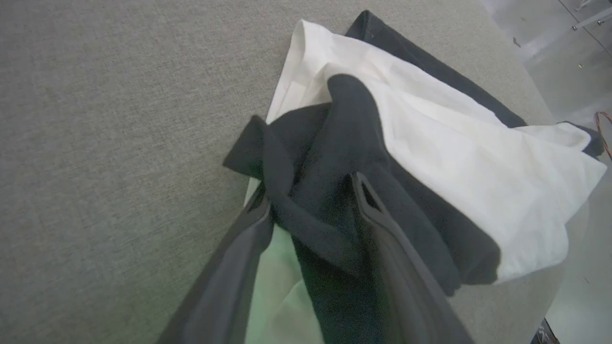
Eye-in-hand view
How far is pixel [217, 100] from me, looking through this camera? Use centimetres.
That's 13.4 centimetres.

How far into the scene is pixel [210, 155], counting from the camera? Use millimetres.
The camera is 124 millimetres from pixel [210, 155].

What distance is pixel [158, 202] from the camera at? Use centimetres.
Its depth is about 10.9 centimetres.

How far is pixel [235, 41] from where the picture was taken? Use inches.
It's 5.9 inches away.

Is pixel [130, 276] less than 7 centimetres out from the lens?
no

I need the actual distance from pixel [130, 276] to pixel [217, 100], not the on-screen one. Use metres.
The distance is about 0.095 metres.

